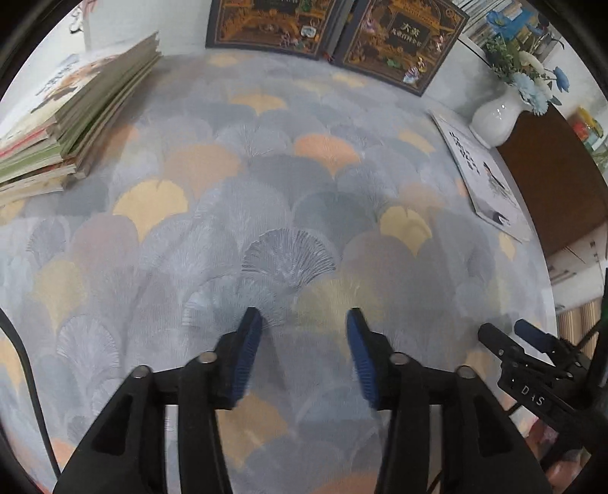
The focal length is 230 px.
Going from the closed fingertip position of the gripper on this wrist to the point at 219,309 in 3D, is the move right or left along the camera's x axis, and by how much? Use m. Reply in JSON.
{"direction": "left", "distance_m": 0.044}

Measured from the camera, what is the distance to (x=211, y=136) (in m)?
0.162

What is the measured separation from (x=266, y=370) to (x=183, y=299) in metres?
0.059

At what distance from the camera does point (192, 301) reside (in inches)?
4.55

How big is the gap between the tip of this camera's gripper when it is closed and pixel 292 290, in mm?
14

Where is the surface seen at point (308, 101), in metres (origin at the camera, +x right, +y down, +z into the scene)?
(0.008, -0.166, 0.217)

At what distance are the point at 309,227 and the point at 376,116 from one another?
0.195 m

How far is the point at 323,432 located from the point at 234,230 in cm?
13.3

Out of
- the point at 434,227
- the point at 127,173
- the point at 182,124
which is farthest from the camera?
the point at 434,227

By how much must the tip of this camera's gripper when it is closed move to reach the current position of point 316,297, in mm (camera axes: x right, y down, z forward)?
(9, -9, 5)

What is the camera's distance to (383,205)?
0.177 meters

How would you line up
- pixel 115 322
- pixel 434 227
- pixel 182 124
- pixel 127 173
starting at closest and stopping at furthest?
1. pixel 115 322
2. pixel 127 173
3. pixel 182 124
4. pixel 434 227

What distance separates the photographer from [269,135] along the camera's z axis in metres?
0.177

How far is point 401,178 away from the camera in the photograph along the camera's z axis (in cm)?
19.8

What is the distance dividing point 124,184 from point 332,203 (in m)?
0.155

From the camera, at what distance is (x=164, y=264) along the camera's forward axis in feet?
0.388

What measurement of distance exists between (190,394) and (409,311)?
14.3cm

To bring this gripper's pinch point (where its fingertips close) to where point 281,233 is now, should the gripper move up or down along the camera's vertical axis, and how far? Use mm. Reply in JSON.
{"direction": "up", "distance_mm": 47}

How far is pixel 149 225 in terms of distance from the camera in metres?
0.123

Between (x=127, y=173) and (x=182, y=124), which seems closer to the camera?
(x=127, y=173)

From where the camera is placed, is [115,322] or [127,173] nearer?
[115,322]

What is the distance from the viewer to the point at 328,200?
0.164m

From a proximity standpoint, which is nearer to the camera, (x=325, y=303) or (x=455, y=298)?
(x=325, y=303)

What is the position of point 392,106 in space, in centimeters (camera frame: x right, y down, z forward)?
(13.2, -21.3, 27.3)

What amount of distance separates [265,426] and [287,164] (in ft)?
0.572

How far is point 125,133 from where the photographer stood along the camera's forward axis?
0.143 metres

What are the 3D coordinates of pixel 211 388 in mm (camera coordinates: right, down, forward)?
(-28, 42, 60)
